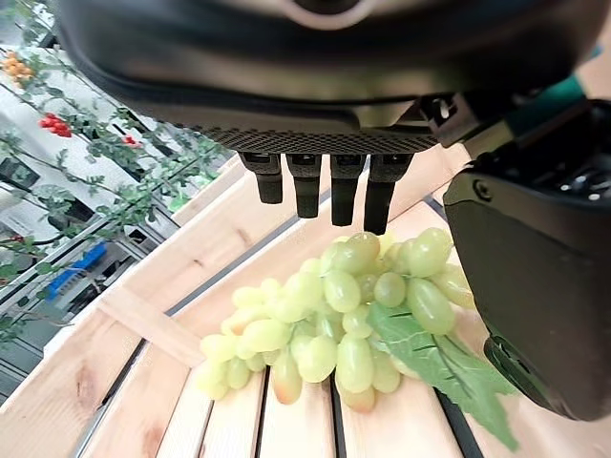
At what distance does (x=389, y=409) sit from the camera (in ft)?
0.57

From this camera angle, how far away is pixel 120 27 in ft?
0.15

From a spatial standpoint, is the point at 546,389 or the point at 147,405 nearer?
the point at 546,389

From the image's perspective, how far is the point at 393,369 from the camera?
17.5cm

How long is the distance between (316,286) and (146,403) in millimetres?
229

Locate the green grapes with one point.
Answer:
[334, 320]

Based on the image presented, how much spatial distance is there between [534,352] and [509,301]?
0.01 meters

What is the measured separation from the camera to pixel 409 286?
0.561 ft

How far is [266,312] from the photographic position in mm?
216

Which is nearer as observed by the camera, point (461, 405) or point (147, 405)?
point (461, 405)

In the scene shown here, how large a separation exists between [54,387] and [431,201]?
0.38 m

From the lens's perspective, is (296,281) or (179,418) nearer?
(296,281)

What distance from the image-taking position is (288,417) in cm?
21.2

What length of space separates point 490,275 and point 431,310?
10.0cm

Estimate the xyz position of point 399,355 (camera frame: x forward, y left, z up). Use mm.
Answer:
(156, -42, -62)

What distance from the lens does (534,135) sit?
5.1cm

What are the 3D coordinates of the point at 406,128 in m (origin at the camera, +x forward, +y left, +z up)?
(0.071, -0.021, 0.027)

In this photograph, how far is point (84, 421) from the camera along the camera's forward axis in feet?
0.80
